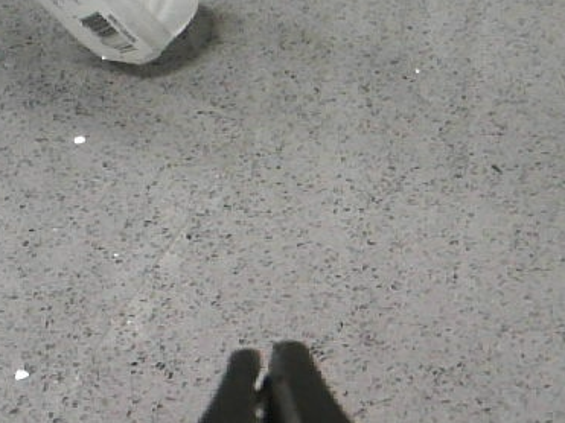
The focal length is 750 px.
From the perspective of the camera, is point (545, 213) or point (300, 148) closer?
point (545, 213)

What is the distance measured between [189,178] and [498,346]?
16.3cm

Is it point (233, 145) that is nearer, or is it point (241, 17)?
point (233, 145)

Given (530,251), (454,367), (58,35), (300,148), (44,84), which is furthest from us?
(58,35)

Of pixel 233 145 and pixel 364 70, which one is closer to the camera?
pixel 233 145

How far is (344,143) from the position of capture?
383 mm

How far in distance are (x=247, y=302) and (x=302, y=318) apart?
0.082 feet

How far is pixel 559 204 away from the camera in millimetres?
354

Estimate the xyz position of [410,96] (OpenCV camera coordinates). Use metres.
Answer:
(0.069, -0.062, 0.404)

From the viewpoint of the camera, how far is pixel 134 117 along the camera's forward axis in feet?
1.307

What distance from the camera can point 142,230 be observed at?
13.74 inches

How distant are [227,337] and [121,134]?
136 millimetres

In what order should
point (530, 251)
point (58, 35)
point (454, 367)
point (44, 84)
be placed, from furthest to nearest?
point (58, 35), point (44, 84), point (530, 251), point (454, 367)

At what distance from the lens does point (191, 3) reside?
0.395 m

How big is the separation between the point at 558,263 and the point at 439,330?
65 millimetres

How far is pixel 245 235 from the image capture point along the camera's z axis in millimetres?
346

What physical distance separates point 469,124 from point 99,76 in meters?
0.204

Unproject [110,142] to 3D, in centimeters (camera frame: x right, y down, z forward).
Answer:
(-8.9, -3.6, 38.7)

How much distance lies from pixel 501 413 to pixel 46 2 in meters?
0.286

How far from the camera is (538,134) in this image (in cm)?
38.4

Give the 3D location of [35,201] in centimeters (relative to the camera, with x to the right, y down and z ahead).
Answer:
(-12.0, -0.5, 36.2)

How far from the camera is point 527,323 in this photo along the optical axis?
31.4 centimetres

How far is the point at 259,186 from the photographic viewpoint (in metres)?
0.365
